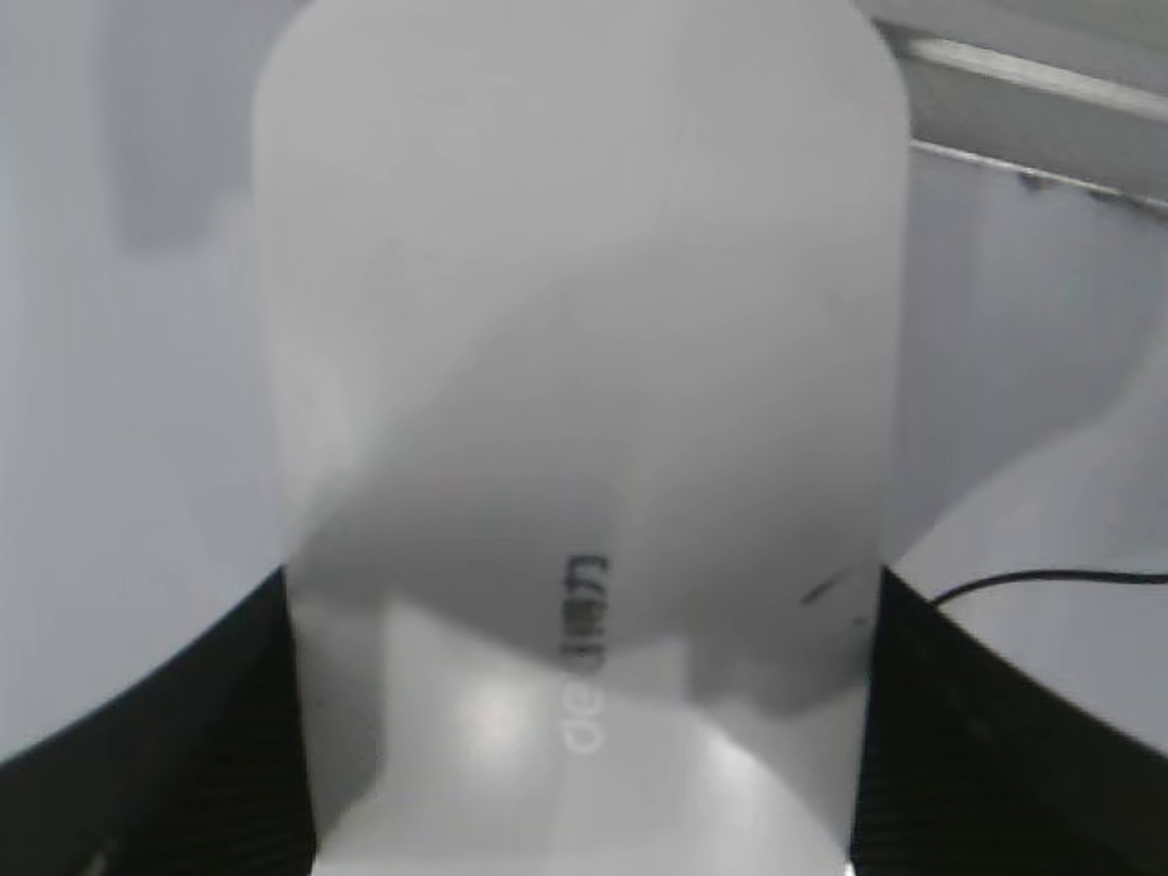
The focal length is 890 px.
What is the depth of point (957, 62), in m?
0.098
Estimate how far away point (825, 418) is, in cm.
8.3
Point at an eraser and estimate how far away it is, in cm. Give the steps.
Position in the image: (584, 420)
Opposite edges: (281, 438), (889, 438)
Size in pixels = 889 - 281 = 608 px
Actual size: about 5.9 cm
Depth = focal length * actual size / size in pixels = 890 * 5.9 / 608 = 8.6 cm
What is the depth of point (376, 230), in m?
0.081
